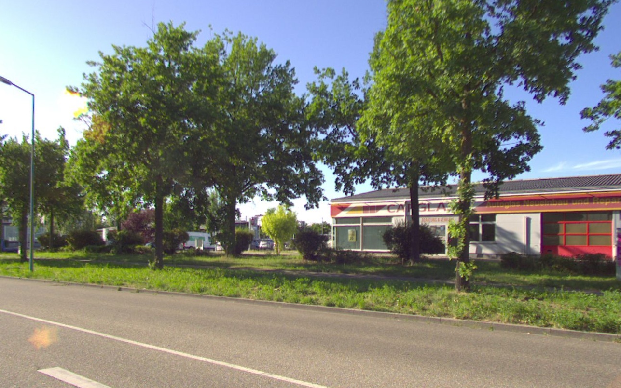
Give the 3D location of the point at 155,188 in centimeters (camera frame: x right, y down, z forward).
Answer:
(-644, -21, 1964)

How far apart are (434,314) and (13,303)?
10377 mm

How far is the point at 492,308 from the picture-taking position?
10.1 metres

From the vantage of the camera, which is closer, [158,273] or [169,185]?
[169,185]

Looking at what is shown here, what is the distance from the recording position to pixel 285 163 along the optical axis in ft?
83.5

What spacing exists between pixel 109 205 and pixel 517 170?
54.9 ft

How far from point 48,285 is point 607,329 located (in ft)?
60.2

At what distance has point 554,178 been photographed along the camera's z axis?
118 feet

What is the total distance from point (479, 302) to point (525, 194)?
21.2 meters

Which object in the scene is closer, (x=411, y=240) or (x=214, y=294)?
(x=214, y=294)

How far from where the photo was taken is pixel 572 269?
18.5 meters

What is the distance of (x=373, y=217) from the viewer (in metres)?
35.4

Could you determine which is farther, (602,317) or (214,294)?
(214,294)

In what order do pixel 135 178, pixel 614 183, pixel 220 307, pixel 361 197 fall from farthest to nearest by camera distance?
pixel 361 197, pixel 614 183, pixel 135 178, pixel 220 307

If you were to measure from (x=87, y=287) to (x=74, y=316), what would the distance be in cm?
794

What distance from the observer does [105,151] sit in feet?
52.5

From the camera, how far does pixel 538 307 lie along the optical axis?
31.1 feet

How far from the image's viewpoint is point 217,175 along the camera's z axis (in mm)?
18121

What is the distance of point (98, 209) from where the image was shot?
18.3m

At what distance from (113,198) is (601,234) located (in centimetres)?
2596

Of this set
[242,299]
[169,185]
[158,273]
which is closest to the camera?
[242,299]

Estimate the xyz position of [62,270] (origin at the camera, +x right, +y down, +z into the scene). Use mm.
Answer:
(-12791, 3820, 23797)

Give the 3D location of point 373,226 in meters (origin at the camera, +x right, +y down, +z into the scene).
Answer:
(4.55, 2.31, 35.37)
